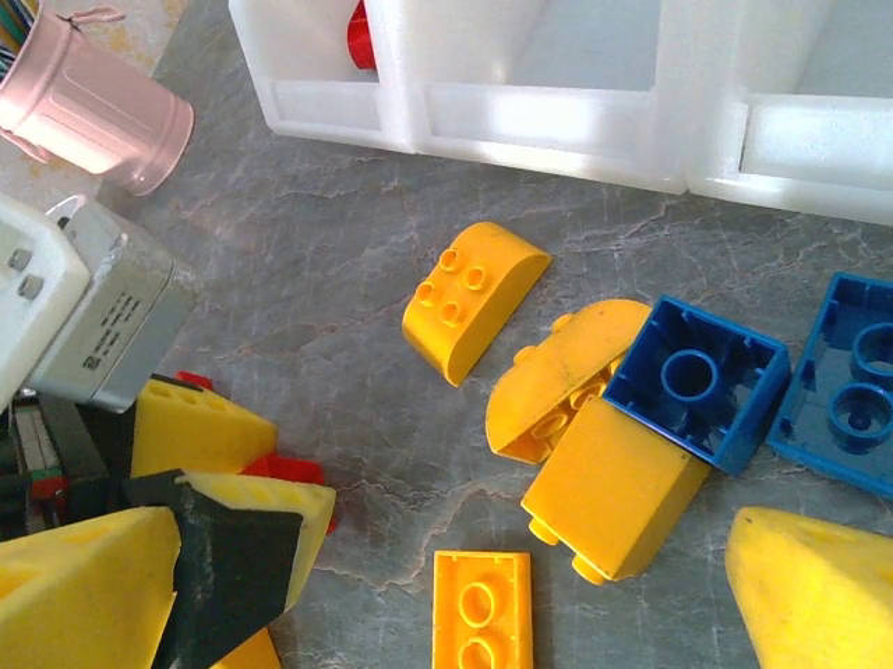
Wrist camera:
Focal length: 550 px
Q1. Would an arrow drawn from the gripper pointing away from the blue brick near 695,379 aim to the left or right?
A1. left

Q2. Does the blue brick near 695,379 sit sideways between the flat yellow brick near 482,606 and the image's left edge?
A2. no

